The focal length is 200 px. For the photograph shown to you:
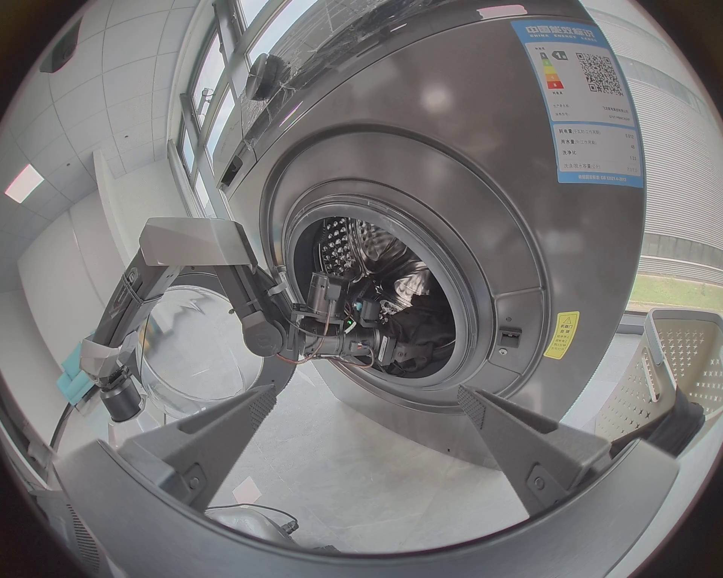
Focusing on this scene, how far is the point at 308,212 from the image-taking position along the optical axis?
235 millimetres

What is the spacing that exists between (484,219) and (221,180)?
45.5cm

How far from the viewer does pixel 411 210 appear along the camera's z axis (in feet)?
0.531

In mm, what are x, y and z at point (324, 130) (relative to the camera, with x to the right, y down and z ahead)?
(-36, -151, 154)

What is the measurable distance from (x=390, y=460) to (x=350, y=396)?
222 mm

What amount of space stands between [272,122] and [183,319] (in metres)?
0.388

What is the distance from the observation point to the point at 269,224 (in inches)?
12.16

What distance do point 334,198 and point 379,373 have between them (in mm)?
309

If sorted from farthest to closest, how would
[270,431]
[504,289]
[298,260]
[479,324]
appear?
[270,431] → [298,260] → [479,324] → [504,289]

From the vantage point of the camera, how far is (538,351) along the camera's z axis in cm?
14.0

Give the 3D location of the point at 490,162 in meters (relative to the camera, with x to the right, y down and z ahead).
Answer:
(0.084, -0.082, 0.099)

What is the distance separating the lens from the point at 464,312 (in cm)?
17.8

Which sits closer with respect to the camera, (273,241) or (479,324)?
(479,324)

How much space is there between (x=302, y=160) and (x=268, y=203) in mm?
115

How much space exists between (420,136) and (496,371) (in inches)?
9.60

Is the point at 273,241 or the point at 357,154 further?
the point at 273,241

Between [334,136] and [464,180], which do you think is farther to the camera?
[334,136]

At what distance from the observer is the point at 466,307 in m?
0.174

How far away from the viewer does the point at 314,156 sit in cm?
18.2

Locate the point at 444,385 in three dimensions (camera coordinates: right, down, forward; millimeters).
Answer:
(121, 142, 254)

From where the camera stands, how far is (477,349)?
7.52 inches

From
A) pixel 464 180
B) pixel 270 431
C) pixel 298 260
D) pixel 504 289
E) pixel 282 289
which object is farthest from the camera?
pixel 270 431

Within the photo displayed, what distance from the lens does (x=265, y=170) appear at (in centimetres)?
23.3
